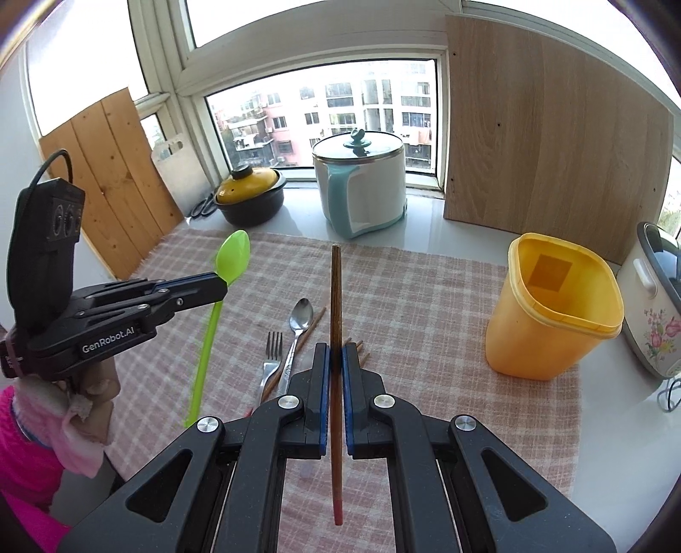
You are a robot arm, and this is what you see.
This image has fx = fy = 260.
**Question:** Please report the distance between the lens and the point at <387, 262>. Give it in inches.
**Answer:** 16.5 inches.

**Question:** Depth estimate for the point at <495, 272>, please. Give it in inches.
**Answer:** 14.6 inches.

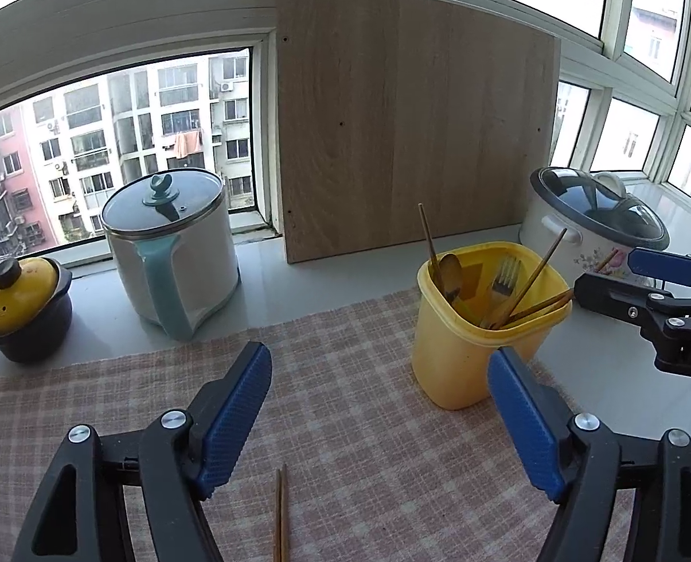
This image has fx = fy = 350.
**Question:** Please report the distance between the lens and the point at <570, 469>. Give it in inches.
**Answer:** 2.3 inches.

**Question:** Depth estimate for the point at <319, 28>, please. Give it in inches.
**Answer:** 14.7 inches.

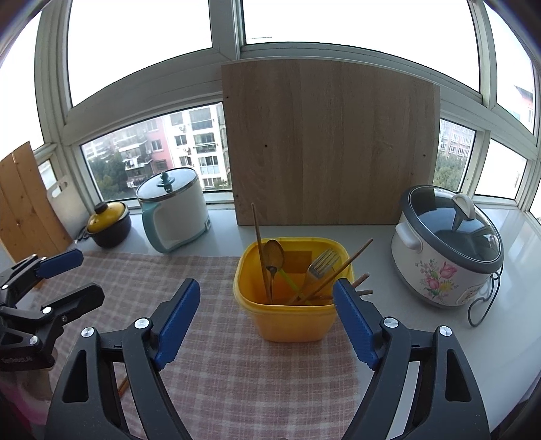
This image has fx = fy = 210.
**Question:** Please report the distance between the lens and the point at <421, 96>. Give it in inches.
**Answer:** 12.9 inches.

**Question:** Depth estimate for the point at <230, 157>, please. Give it in inches.
**Answer:** 18.4 inches.

